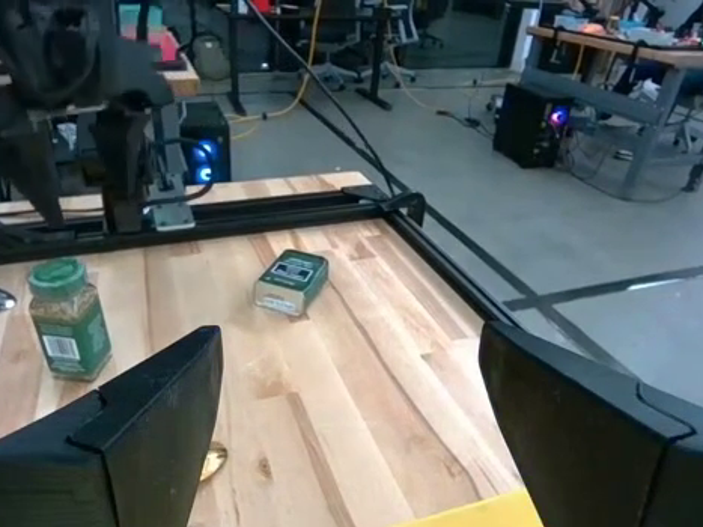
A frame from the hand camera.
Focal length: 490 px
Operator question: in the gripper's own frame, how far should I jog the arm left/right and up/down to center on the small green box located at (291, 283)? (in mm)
39 millimetres to the left, then 147 millimetres down

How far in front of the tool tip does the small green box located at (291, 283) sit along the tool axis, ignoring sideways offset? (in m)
0.398 metres

